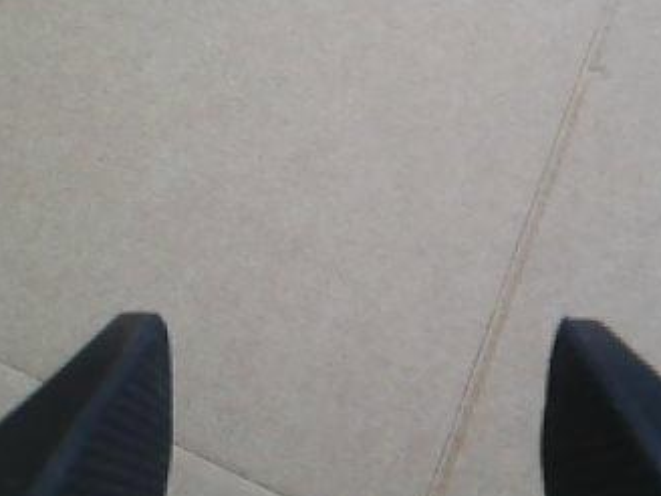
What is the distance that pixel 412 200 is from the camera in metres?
0.28

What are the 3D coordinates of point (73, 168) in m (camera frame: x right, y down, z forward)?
(-0.073, -0.023, 0.282)

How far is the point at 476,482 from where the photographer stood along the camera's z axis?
246 millimetres

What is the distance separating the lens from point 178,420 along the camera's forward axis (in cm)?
25.3

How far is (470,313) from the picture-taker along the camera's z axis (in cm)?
26.3

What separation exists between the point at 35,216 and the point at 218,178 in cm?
5.1

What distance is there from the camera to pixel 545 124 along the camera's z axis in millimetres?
286

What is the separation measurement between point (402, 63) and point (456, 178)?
0.137 ft

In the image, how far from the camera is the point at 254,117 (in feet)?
0.94

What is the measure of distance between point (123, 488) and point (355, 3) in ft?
0.74

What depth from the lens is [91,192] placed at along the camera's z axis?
279 millimetres

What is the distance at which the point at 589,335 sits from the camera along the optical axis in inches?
4.50

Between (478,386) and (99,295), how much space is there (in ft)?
0.33

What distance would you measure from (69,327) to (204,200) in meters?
0.05

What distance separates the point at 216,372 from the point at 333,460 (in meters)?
0.04

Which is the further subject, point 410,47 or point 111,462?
point 410,47

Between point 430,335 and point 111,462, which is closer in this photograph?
point 111,462

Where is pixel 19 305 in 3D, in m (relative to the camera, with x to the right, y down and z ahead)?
(-0.081, 0.014, 0.265)

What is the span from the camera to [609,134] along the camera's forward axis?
0.932ft

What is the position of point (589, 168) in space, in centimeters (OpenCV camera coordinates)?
(7.3, -2.2, 28.0)

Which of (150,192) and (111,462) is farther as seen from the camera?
(150,192)
